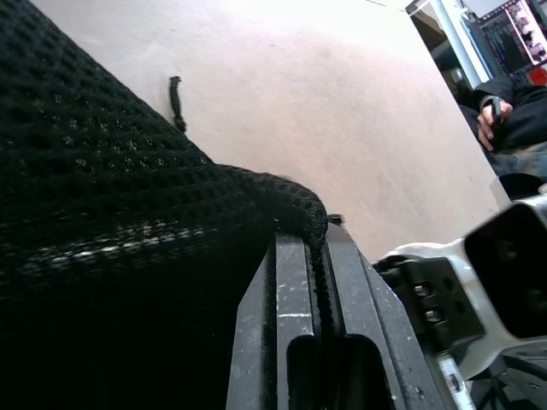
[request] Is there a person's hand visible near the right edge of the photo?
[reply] Yes, there is.
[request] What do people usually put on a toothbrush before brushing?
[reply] Toothpaste
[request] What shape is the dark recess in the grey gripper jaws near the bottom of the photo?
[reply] It is a tall slot with rounded upper corners.
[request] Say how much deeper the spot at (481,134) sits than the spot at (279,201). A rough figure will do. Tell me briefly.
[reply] Something like 30 inches.
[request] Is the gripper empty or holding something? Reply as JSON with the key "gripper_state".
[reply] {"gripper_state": "holding something"}
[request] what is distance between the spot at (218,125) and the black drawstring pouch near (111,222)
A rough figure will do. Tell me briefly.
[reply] Roughly 5 inches in a straight line.
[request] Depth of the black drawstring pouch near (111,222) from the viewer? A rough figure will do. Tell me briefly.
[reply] 3 inches from the camera.
